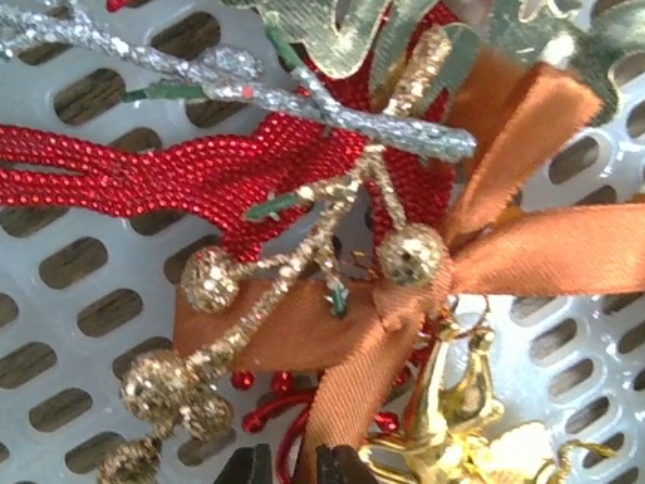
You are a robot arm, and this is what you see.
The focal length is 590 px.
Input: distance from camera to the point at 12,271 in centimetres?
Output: 8.6
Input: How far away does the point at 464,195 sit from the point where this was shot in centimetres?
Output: 8.2
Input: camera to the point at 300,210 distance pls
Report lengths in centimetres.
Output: 8.5
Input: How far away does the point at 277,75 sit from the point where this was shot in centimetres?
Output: 8.5
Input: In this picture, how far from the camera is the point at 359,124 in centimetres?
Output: 7.7
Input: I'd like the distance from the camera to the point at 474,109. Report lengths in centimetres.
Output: 8.3
